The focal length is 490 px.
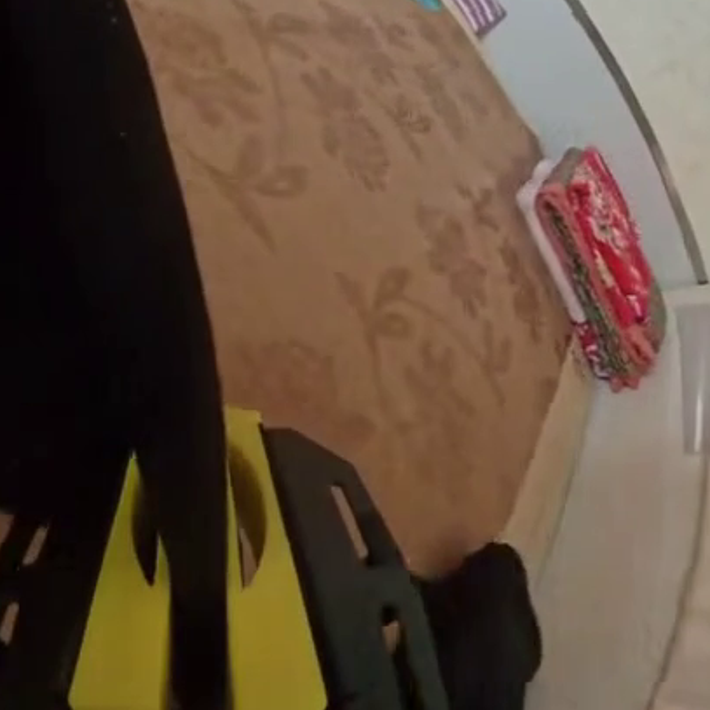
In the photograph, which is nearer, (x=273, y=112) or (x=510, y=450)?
(x=273, y=112)

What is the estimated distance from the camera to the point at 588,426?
104.6cm

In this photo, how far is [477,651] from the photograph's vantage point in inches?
17.65

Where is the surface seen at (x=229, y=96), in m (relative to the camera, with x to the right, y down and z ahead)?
(-0.118, -0.283, 0.488)

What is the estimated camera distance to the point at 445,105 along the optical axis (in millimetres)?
942

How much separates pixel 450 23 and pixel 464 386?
1.11 meters

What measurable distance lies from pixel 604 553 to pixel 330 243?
0.66 metres

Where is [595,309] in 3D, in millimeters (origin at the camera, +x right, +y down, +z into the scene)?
(532, -106, 1053)

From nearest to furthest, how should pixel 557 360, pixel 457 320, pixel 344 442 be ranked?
pixel 344 442, pixel 457 320, pixel 557 360

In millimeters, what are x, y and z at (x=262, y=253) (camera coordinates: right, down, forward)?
(-83, -96, 453)

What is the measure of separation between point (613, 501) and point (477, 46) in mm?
1220

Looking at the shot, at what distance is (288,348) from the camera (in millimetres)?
445

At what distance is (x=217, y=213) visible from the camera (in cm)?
42.7

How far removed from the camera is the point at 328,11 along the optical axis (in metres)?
0.73

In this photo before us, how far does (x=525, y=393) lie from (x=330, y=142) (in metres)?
0.50

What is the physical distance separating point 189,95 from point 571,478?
2.927 ft

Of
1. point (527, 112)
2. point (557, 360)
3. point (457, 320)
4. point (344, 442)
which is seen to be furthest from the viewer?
point (527, 112)

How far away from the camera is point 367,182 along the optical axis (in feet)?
2.06

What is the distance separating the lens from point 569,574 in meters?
0.74

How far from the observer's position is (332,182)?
57.3 cm

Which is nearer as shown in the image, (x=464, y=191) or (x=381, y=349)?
(x=381, y=349)

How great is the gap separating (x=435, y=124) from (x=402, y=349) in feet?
1.66

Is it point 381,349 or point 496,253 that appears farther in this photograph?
point 496,253
